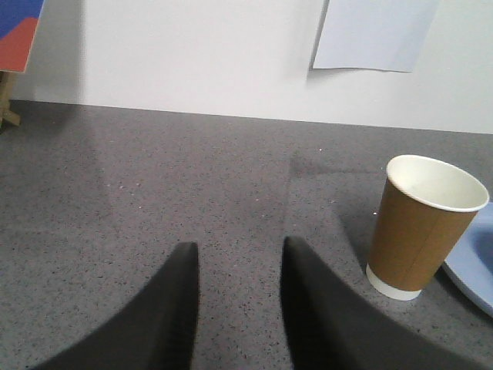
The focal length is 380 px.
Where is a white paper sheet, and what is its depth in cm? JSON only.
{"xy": [367, 34], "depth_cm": 64.8}
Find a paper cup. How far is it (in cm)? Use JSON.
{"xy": [399, 258], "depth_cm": 36.6}
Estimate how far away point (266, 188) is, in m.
0.538
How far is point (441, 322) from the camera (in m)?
0.372
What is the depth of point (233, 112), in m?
0.730
